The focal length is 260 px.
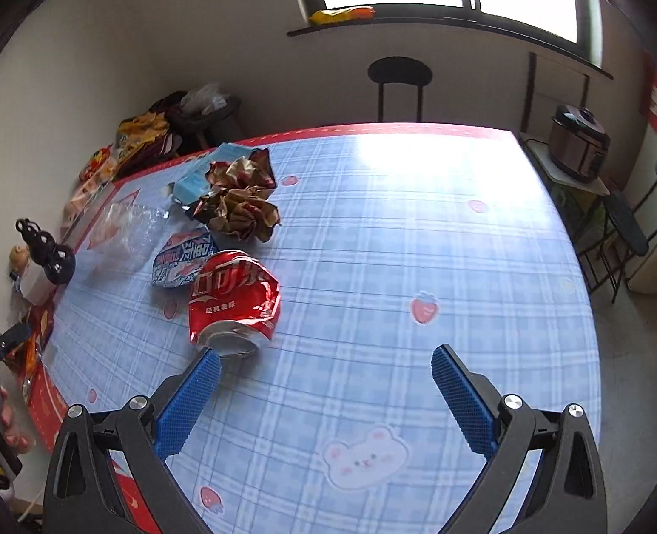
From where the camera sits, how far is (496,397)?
0.217ft

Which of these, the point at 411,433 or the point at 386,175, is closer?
the point at 411,433

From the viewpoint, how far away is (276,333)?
0.24m

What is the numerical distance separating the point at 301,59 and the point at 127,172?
85.7 centimetres

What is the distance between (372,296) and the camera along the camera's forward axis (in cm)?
24.5

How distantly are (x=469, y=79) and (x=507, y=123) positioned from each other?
0.29 m

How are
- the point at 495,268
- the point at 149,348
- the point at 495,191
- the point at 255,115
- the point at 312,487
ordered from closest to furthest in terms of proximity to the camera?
the point at 312,487, the point at 495,268, the point at 149,348, the point at 495,191, the point at 255,115

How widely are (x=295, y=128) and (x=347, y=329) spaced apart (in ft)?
3.99

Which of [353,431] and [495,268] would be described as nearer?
[353,431]

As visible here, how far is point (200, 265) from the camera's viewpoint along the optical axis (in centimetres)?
28.7

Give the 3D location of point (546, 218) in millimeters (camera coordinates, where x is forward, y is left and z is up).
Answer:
(245, -281, 64)

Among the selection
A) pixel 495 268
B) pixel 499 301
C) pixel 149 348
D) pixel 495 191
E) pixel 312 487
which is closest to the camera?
pixel 312 487

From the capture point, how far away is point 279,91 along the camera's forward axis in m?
1.01

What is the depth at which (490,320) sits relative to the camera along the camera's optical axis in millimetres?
202

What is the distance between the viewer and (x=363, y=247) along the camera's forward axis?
0.918 ft

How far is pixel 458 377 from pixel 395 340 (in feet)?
0.44

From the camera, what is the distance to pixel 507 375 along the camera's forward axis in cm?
17.0

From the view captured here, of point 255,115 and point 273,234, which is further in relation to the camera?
point 255,115

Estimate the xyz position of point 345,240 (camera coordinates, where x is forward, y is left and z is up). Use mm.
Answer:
(291, -19, 29)

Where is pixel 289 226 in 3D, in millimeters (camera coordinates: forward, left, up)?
(323, 49, 51)

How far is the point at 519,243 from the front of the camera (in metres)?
0.24

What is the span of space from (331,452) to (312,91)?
1256 millimetres

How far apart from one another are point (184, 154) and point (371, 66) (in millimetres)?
874
